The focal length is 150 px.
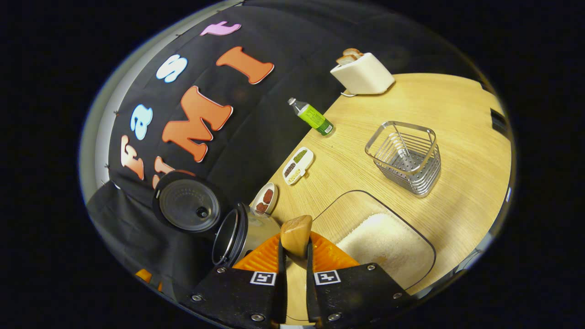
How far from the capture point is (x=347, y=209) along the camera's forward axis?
0.936 feet

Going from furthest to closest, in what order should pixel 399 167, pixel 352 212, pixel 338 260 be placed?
pixel 352 212 > pixel 399 167 > pixel 338 260

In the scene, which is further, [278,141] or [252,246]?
[278,141]

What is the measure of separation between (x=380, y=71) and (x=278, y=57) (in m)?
0.518

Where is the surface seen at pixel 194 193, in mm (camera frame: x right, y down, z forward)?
(-353, 100, 429)

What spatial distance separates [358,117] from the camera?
440 mm

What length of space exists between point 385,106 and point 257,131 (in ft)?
1.971

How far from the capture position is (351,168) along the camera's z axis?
1.152 ft

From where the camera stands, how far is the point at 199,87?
0.530 metres

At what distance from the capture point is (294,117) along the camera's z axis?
717 millimetres

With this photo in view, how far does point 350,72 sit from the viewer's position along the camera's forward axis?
1.196 feet

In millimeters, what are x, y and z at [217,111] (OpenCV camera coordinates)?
(-389, -330, 622)

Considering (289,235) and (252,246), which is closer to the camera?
(289,235)

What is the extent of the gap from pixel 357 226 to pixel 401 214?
86mm

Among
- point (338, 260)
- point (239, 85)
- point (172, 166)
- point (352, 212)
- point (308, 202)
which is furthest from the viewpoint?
point (172, 166)

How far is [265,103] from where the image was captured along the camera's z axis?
0.660 m

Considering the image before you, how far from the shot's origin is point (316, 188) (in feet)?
1.422

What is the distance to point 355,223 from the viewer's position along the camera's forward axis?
0.245 metres

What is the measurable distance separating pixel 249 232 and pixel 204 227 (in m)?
0.374

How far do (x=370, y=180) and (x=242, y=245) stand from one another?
0.983 ft

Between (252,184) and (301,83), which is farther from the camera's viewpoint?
(252,184)

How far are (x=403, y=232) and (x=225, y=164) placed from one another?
0.843 meters

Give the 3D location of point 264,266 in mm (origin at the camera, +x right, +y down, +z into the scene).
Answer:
(-19, 73, 74)
